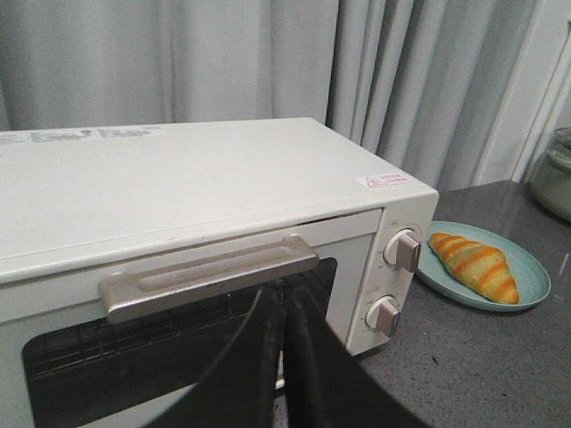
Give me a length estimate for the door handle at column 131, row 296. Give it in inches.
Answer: approx. 5.0 inches
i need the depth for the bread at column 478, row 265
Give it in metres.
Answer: approx. 0.580 metres
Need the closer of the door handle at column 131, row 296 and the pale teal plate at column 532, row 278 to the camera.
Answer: the door handle
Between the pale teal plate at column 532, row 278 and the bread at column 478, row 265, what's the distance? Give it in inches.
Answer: approx. 3.7 inches
